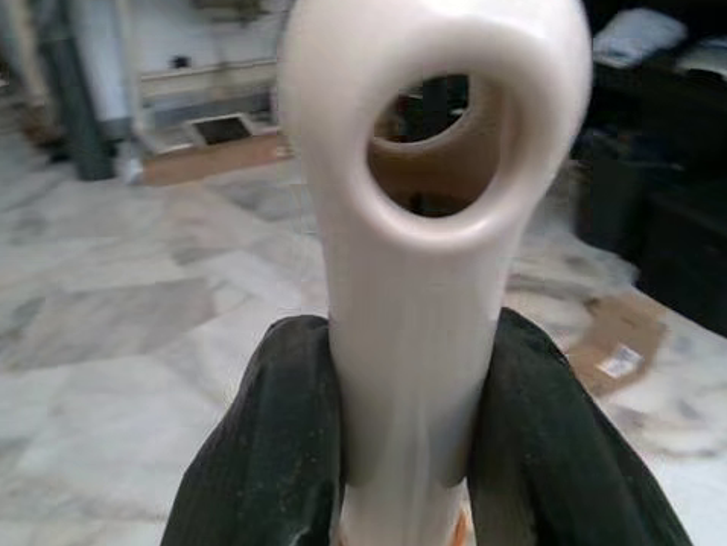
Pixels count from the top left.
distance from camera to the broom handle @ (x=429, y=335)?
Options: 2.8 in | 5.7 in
2.8 in
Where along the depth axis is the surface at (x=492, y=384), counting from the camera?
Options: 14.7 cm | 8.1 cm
8.1 cm
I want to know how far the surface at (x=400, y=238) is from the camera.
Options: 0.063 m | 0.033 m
0.063 m
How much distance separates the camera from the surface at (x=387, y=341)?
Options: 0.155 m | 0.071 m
0.071 m
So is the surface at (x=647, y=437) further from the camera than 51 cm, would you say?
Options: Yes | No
Yes
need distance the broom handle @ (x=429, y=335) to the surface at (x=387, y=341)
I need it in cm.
0.5 cm.
